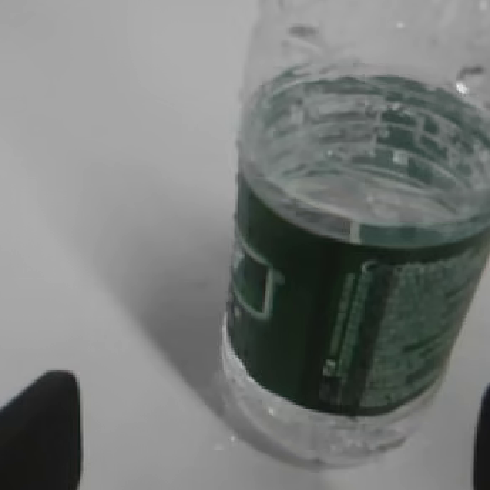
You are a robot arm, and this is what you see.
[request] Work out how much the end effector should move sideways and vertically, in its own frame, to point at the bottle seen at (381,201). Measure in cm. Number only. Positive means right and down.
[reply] (1.7, -3.0)
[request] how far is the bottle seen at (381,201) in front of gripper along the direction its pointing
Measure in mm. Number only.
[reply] 21
